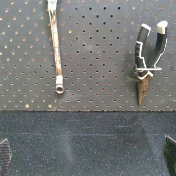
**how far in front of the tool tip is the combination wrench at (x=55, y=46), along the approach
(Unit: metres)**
0.236

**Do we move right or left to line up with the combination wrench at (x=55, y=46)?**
left

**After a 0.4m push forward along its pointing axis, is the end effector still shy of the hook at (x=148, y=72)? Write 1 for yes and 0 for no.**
0

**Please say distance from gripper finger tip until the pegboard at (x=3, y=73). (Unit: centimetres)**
30.3

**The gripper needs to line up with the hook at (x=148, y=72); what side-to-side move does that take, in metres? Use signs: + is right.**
0.108

